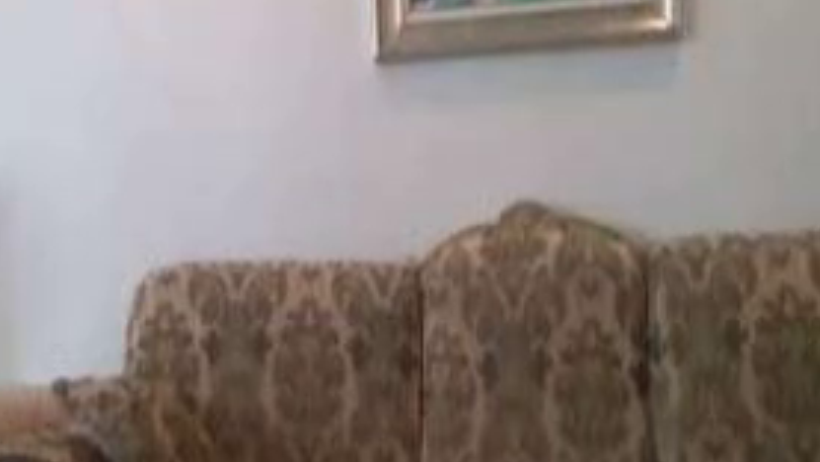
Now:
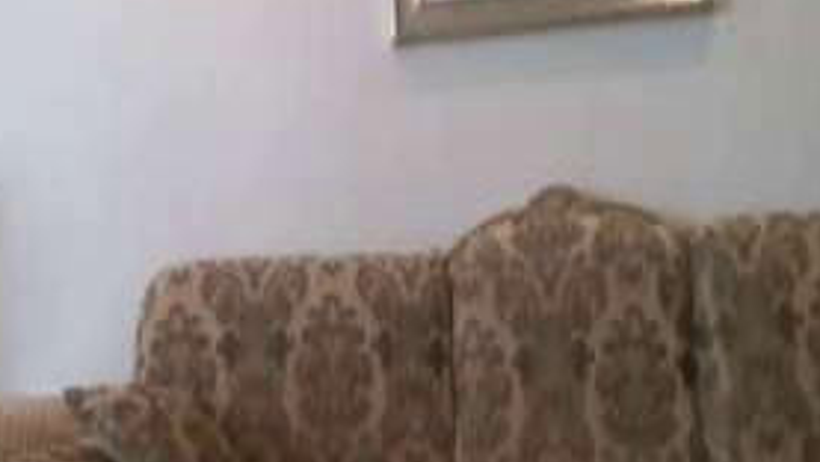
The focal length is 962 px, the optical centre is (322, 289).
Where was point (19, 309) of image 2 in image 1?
[20, 302]
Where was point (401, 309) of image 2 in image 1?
[373, 314]
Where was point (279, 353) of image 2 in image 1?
[259, 352]
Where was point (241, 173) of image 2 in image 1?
[230, 179]
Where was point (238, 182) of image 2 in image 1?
[227, 188]
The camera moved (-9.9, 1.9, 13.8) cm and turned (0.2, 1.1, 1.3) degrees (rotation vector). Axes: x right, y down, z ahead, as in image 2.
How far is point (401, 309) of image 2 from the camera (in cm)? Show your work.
Same point in image 1: (373, 314)
Lens distortion: small
Without the rotation = (373, 314) rotated by (-0.2, -1.1, -1.3) degrees = (355, 316)
Shift in x = 355 - 401 = -46 px
Pixels from centre = 355 - 322 = 33 px
Depth = (focal length × move right - pixels from centre × move ahead) / shift = (962 × (-9.9) - 33 × 13.8) / (-46) = (-9523.8 - 455.4) / (-46) = -9979.2 / (-46) = 216.9 cm
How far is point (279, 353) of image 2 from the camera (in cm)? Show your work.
Same point in image 1: (259, 352)
Lens distortion: small, but non-square pixels can throw off triangulation
Estimated depth ≈ 218.3 cm
